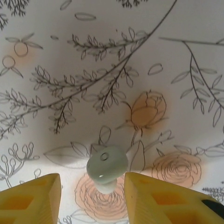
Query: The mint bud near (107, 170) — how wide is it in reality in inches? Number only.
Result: 0.7
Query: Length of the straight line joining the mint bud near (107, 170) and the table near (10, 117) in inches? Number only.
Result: 2.3
